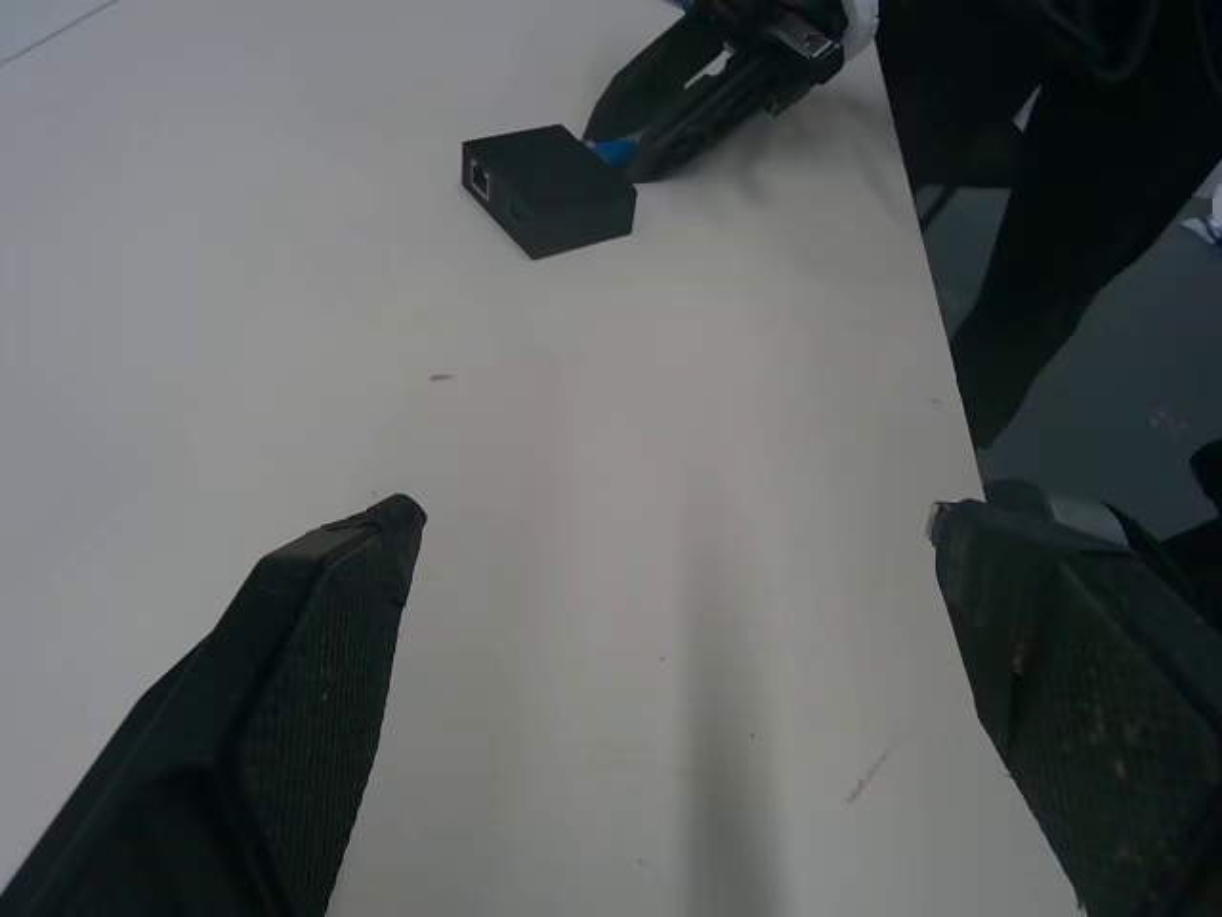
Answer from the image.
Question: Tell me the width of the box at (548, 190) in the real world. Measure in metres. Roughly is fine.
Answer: 0.05

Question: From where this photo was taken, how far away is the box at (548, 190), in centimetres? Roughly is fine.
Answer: 26

